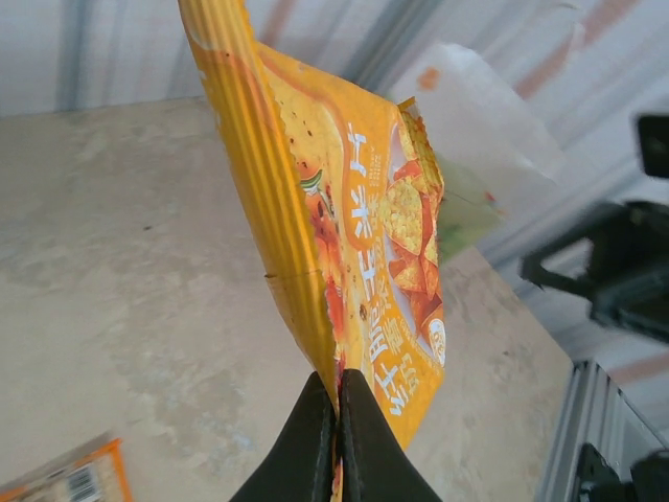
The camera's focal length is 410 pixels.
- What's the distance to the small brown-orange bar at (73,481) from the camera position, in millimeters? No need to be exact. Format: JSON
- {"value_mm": 276}
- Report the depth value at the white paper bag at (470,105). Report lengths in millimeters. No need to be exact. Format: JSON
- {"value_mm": 375}
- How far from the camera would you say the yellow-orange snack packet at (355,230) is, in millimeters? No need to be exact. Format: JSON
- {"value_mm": 117}
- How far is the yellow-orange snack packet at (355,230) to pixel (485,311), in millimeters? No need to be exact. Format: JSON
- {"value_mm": 625}
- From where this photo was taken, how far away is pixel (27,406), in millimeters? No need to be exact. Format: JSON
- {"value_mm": 296}
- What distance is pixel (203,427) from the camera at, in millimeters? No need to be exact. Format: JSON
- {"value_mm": 352}
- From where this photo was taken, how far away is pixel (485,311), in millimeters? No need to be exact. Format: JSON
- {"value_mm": 678}
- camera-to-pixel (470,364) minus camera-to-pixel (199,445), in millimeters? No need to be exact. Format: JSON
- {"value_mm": 243}
